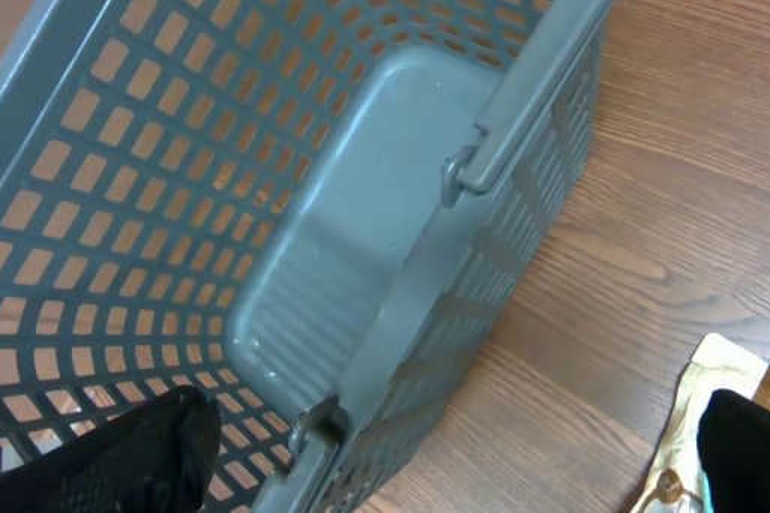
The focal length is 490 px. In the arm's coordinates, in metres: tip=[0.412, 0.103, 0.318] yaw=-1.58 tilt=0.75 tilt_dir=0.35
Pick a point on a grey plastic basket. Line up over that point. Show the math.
Grey plastic basket: at (275, 153)
Going straight down, the gripper lands at: (568, 375)
Error right in the picture: about -0.240 m
Error up in the picture: about 0.188 m
Picture right, in the arm's axes = (cos(yaw), sin(yaw)) = (cos(-1.58), sin(-1.58)) = (-0.009, -1.000)
Picture up, in the arm's axes = (-sin(yaw), cos(yaw)) = (1.000, -0.009)
Move = error right * picture right + error up * picture up = -0.240 * (-0.009, -1.000) + 0.188 * (1.000, -0.009) = (0.190, 0.238) m
Target = tip + move = (0.412, 0.103) + (0.190, 0.238) = (0.602, 0.341) m
Length of the move = sqrt(0.190^2 + 0.238^2) = 0.305 m
Already lined up (within 0.02 m)? 0.305 >= 0.02, so no
